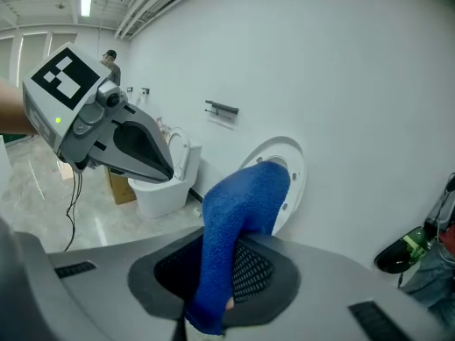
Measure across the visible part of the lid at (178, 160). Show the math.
Actual size ~ 45.4 cm
Edges: (178, 128), (178, 179)
Apparent size = 179 - 128 = 51 px
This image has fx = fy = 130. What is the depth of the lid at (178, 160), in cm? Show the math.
Depth = focal length * actual size / apparent size = 130 * 45.4 / 51 = 115.7 cm
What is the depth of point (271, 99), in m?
0.838
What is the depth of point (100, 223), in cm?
89.7
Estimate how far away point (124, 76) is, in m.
3.106
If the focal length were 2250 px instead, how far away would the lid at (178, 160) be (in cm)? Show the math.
Depth = focal length * actual size / apparent size = 2250 * 45.4 / 51 = 2002.9 cm
